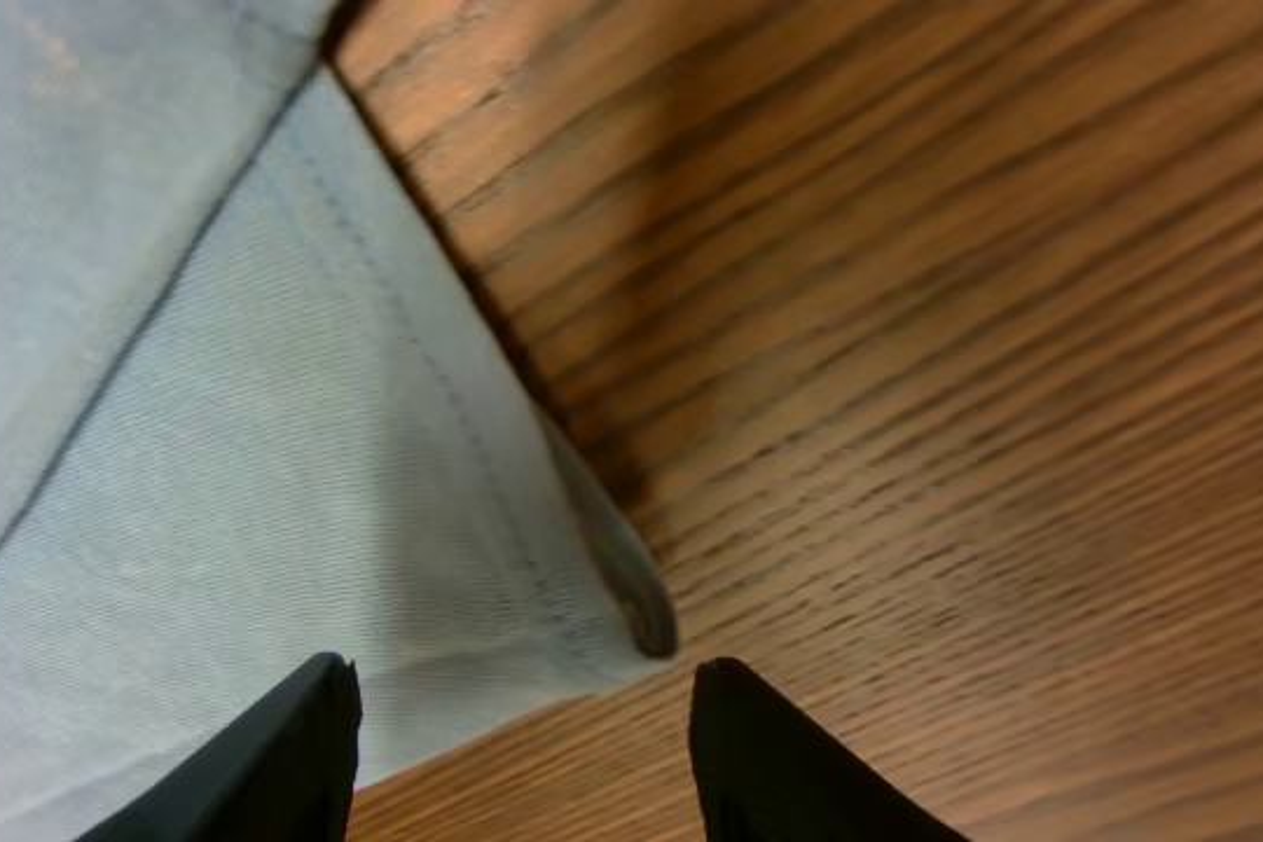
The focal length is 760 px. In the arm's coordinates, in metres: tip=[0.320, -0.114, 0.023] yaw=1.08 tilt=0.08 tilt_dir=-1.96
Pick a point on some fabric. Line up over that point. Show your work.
Fabric: pixel (162, 433)
Spot straight below the gripper: (536, 554)
Gap right in the image ≈ -0.060 m
Gap up in the image ≈ 0.018 m
Image right, in the arm's axes = (cos(yaw), sin(yaw)) = (cos(1.08), sin(1.08)) = (0.471, 0.882)
Image up, in the arm's axes = (-sin(yaw), cos(yaw)) = (-0.882, 0.471)
Move = gap right × image right + gap up × image up = -0.060 × (0.471, 0.882) + 0.018 × (-0.882, 0.471) = (-0.044, -0.044) m
Goal = tip + move = (0.320, -0.114) + (-0.044, -0.044) = (0.276, -0.158) m
Distance to move = √((-0.044)² + (-0.044)²) = 0.062 m
Lined up before moving (within 0.02 m)? 0.062 ≥ 0.02, so no
